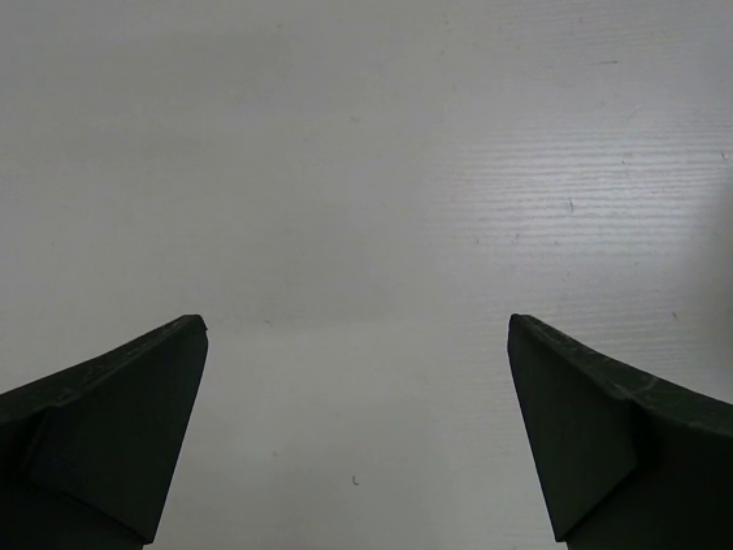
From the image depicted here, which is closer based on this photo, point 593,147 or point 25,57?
point 593,147

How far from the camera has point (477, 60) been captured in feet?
0.965

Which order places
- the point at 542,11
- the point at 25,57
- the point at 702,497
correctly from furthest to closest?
the point at 25,57 > the point at 542,11 > the point at 702,497

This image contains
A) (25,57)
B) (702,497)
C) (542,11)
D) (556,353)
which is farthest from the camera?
(25,57)

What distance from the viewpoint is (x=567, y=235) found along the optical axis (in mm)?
277

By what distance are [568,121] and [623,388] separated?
234 mm

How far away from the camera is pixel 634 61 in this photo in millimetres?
285

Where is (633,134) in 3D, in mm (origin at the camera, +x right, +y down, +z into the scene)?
(150, -79, 280)

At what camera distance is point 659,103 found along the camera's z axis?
0.281 metres

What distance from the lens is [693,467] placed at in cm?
6.3

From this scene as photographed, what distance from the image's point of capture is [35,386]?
0.307 feet

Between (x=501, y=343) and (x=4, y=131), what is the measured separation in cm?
33.0

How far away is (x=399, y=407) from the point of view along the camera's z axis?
27.5cm

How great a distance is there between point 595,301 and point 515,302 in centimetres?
4.3

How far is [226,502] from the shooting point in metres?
0.278

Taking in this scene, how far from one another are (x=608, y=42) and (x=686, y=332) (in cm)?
16.9

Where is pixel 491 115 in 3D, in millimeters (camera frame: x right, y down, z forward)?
(72, -92, 289)

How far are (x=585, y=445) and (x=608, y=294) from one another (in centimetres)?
19.8

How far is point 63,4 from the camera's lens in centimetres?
32.6

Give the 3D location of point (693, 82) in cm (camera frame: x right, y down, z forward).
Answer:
(18.4, -10.9, 28.1)

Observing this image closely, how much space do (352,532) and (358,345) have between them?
99 millimetres

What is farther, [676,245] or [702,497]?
[676,245]

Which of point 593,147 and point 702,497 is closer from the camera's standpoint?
point 702,497
